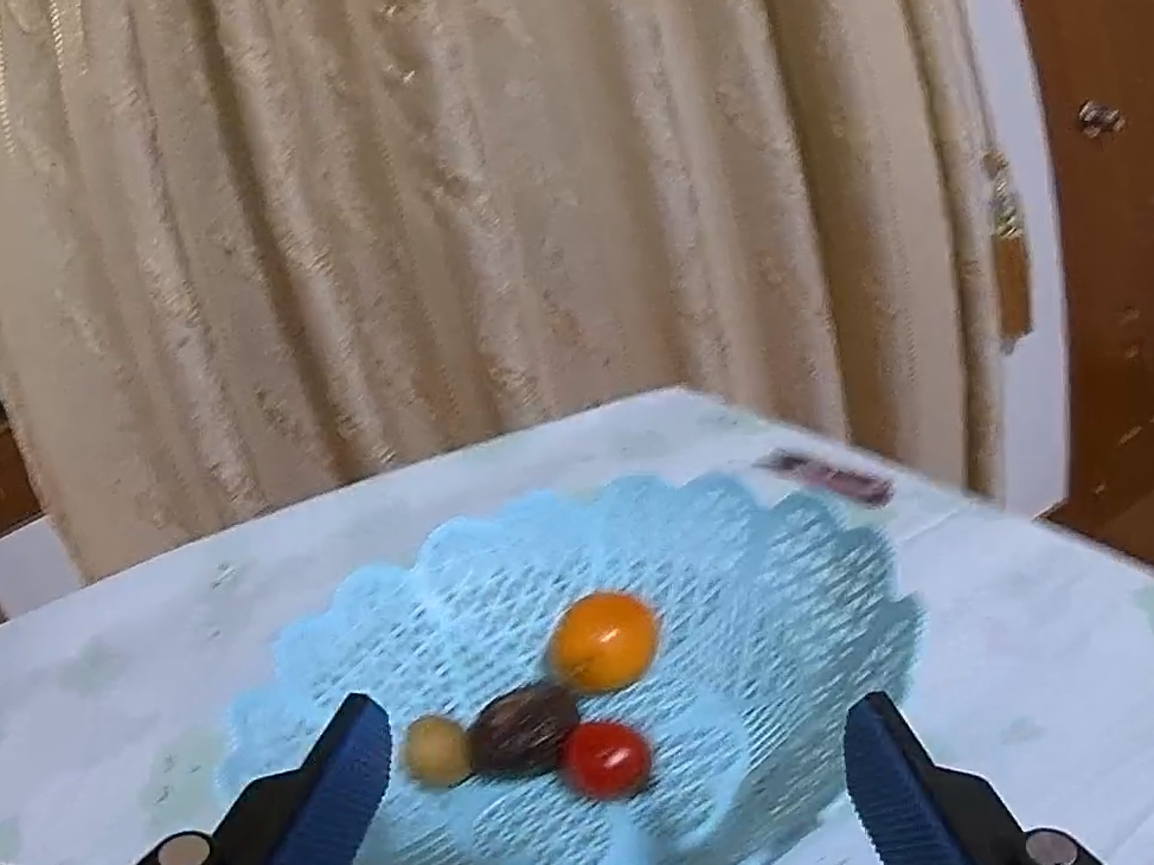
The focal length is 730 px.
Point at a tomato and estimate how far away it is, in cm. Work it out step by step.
Location: (608, 757)
Endpoints: (562, 760), (652, 760)
Apparent span = 652 − 562 = 90 px
Actual span ≈ 2.7 cm
Distance = focal length × actual span / apparent span = 730 × 2.7 / 90 = 21.9 cm
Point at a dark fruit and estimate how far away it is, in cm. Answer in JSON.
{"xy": [515, 736], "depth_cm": 22.2}
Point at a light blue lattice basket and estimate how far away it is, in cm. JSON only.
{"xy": [786, 619], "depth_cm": 24.7}
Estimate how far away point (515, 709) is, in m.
0.23
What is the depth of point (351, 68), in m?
0.61
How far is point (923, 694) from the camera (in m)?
0.22
